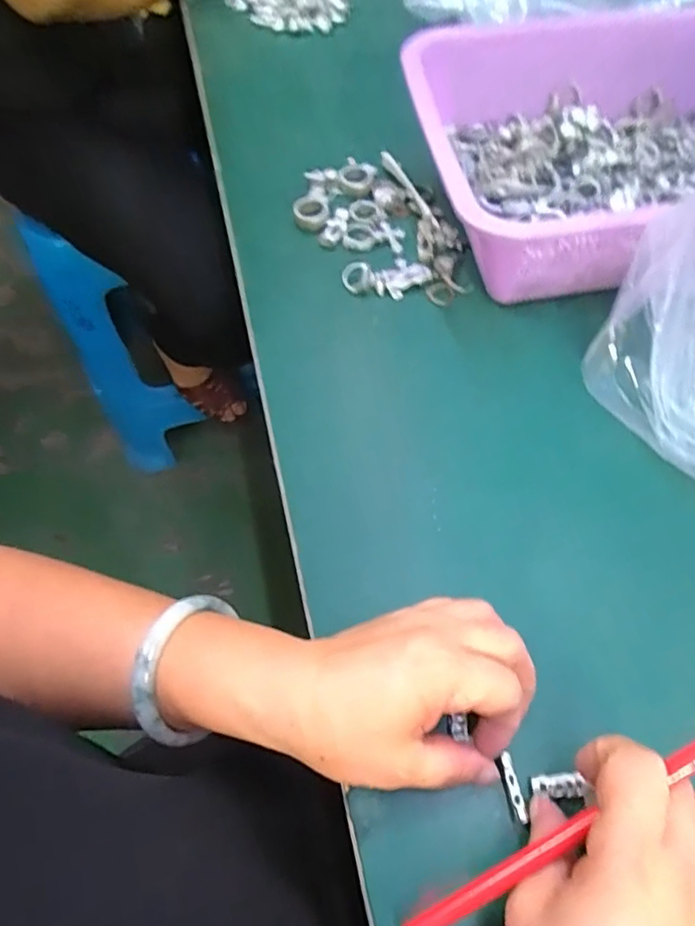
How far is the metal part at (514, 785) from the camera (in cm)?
26.5
